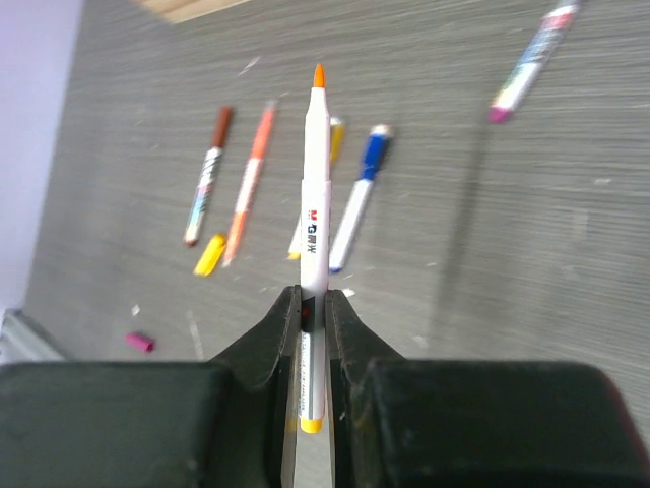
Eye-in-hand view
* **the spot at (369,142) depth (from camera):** 28.1 centimeters
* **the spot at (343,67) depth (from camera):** 31.6 centimeters
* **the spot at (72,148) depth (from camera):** 59.5 centimeters
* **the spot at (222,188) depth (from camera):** 38.6 centimeters
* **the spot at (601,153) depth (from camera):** 21.1 centimeters
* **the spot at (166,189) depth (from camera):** 44.2 centimeters
